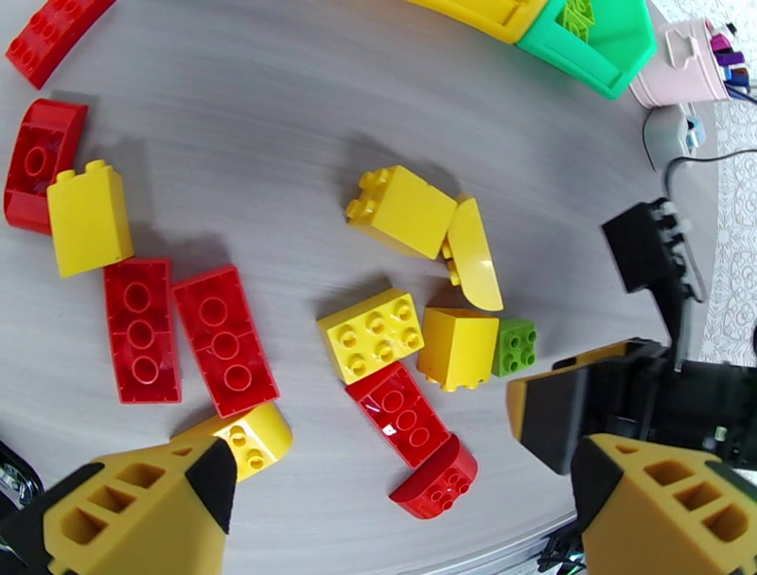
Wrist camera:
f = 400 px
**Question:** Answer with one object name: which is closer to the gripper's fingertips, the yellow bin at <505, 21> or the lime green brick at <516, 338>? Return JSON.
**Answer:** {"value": "lime green brick"}

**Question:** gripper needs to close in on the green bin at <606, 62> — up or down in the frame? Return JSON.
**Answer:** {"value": "up"}

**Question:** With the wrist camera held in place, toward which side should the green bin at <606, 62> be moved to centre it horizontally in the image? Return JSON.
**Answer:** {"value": "left"}

